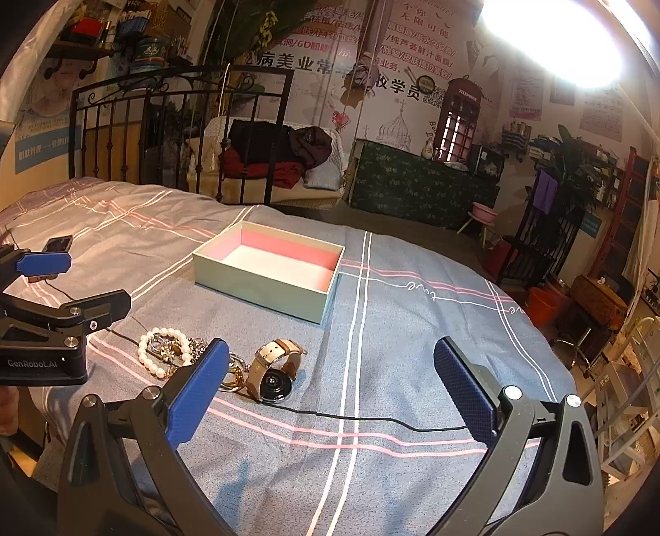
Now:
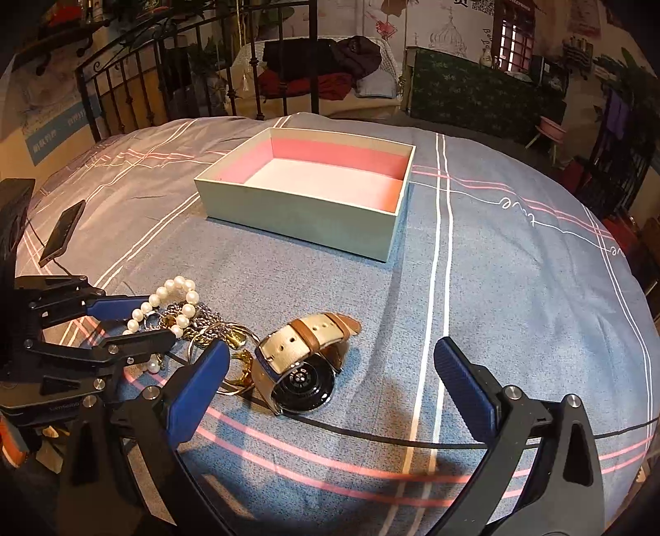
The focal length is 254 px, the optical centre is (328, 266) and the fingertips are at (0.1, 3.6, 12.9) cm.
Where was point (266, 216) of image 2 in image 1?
[239, 288]
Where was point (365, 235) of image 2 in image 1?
[307, 306]
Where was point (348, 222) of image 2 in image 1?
[296, 297]
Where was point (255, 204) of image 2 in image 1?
[236, 279]
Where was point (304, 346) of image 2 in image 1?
[282, 351]
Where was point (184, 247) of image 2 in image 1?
[180, 301]
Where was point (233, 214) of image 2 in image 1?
[218, 283]
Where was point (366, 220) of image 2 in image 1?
[308, 297]
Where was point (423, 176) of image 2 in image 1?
[350, 268]
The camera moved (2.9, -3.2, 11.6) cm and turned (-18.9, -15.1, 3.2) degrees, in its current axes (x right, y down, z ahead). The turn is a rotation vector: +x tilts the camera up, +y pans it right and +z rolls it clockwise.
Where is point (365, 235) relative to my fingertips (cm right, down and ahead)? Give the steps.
Match in image 1: (307, 306)
Lens distortion: too large to triangulate
Estimated depth ≈ 19.4 cm
Right of the camera = (x - centre x) · depth / focal length = (365 - 328) · 19.4 / 254 = 2.8 cm
Down from the camera = (y - centre y) · depth / focal length = (235 - 266) · 19.4 / 254 = -2.4 cm
Offset = (right, down, depth) - fingertips = (2.8, -2.4, 19.4) - (0.1, 3.6, 12.9) = (2.7, -6.0, 6.5) cm
Between the fingers? no
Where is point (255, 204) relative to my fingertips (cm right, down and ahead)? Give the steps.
Match in image 1: (236, 279)
Lens distortion: small
Corrected for the turn = (236, 279) rotated by (18.9, 15.1, -3.2) degrees = (304, 198)
Shift in x = 304 - 255 = 49 px
Pixels from centre = 304 - 328 = -24 px
Depth = (focal length · move right - pixels from centre · move ahead) / shift = (254 · 2.9 - (-24) · 11.6) / 49 = (736.6 - (-278.4)) / 49 = 1015 / 49 = 20.7 cm
Right of the camera ≈ -6.4 cm
Down from the camera ≈ -5.3 cm
Offset = (right, down, depth) - fingertips = (-6.4, -5.3, 20.7) - (0.1, 3.6, 12.9) = (-6.5, -8.9, 7.8) cm
Between the fingers? no
